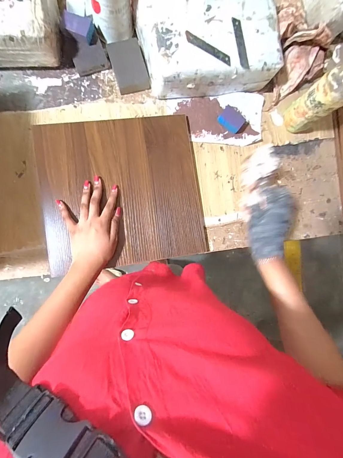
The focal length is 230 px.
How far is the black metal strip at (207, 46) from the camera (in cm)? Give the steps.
Edges: (185, 35), (230, 62)
Actual size ~ 10.2 cm
Size in the image = sqrt((230 - 185)**2 + (62 - 35)**2) = 52 px
Depth = focal length * actual size / size in the image = 230 * 10.2 / 52 = 45.1 cm
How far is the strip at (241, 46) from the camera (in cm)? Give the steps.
Edges: (235, 18), (245, 69)
Actual size ~ 10.2 cm
Size in the image = sqrt((245 - 235)**2 + (69 - 18)**2) = 52 px
Depth = focal length * actual size / size in the image = 230 * 10.2 / 52 = 45.1 cm
